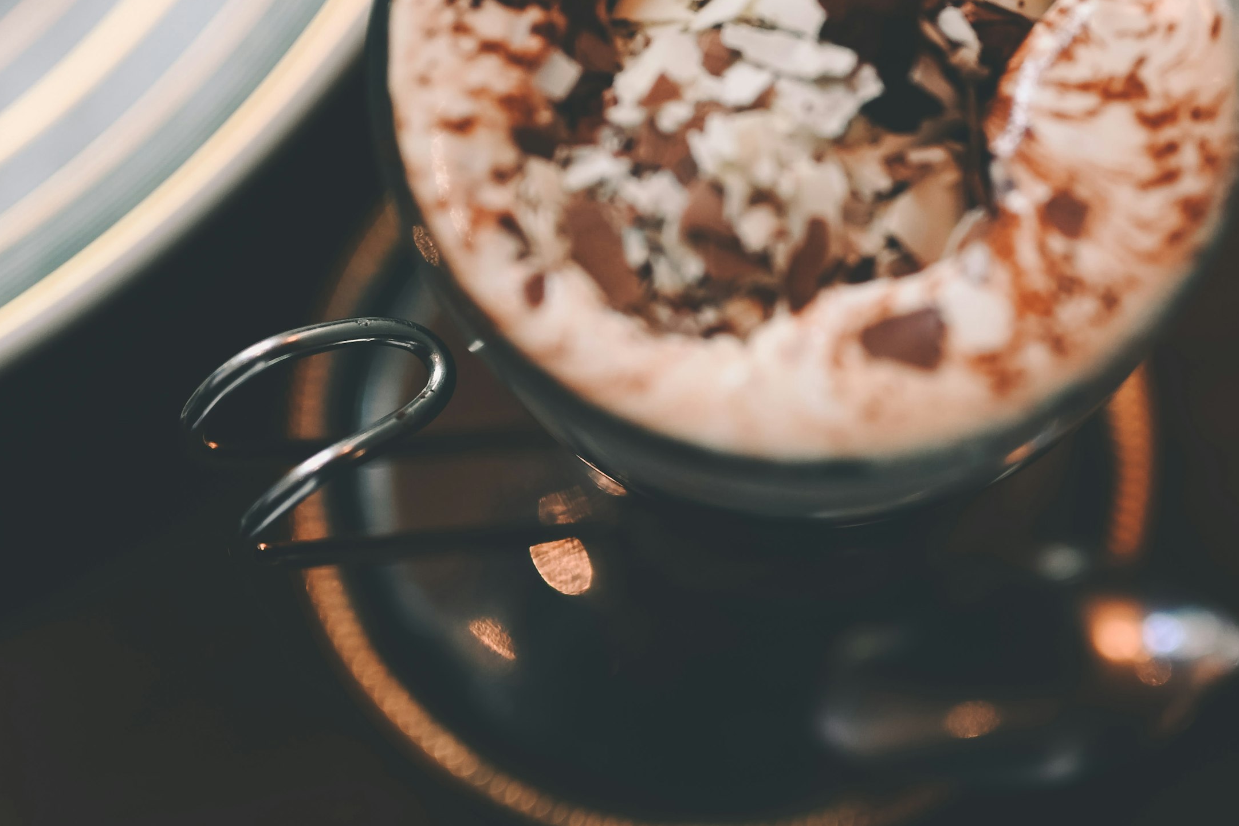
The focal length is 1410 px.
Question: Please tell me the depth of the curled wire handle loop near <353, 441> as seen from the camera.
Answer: 14.7 cm.

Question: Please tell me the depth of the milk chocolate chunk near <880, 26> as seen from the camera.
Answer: 13.2 cm.

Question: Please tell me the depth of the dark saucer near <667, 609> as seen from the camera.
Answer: 20.4 cm.

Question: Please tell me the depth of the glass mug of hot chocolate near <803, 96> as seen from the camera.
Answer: 12.9 cm.

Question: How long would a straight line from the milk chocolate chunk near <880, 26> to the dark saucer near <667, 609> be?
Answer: approx 10.4 cm

